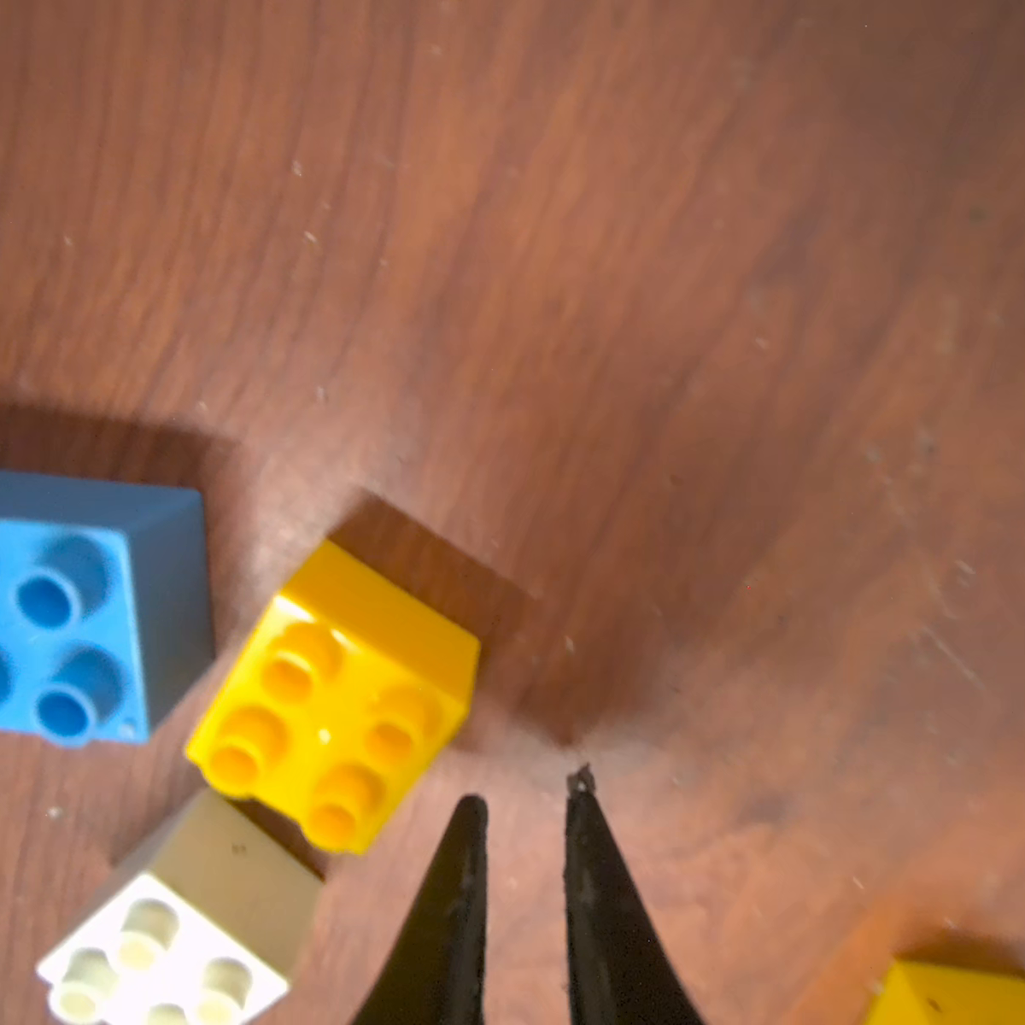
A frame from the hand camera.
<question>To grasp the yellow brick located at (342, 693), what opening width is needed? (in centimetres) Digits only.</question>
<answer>3.0</answer>
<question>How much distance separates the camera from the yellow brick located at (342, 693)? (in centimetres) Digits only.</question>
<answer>7.9</answer>
